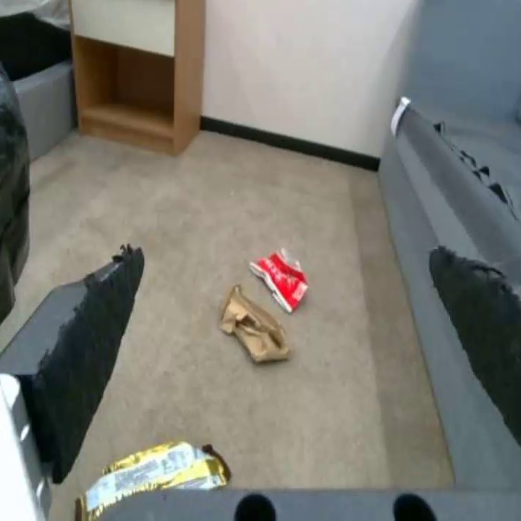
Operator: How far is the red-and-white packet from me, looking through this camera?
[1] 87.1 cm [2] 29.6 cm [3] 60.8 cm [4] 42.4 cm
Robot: 1
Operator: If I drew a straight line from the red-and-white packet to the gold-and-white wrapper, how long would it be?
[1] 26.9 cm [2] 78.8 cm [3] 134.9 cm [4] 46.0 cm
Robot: 4
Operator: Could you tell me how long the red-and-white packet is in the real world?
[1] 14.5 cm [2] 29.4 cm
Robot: 1
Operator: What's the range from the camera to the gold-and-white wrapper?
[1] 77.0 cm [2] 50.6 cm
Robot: 2
